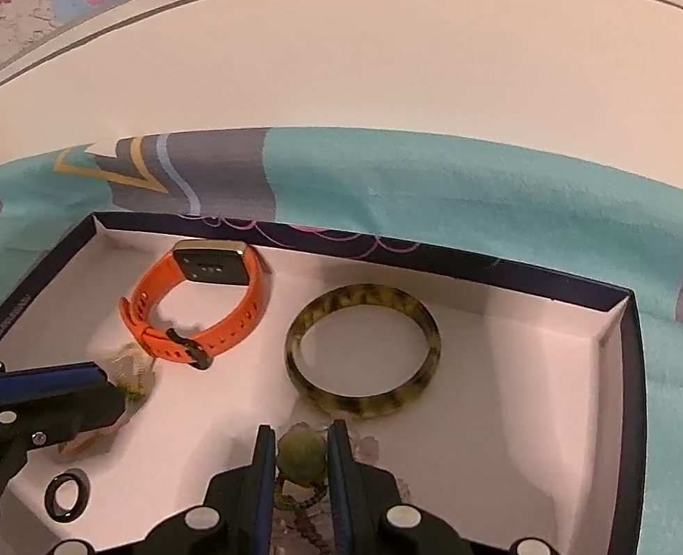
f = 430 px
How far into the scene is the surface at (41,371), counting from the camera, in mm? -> About 133 millimetres.
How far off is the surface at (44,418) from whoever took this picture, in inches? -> About 4.4 inches.
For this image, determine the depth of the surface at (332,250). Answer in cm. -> About 18.8 centimetres.
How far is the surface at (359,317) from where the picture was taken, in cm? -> About 18.3 centimetres.
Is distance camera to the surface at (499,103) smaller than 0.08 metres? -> Nope.
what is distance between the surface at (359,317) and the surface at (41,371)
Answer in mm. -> About 135 millimetres.
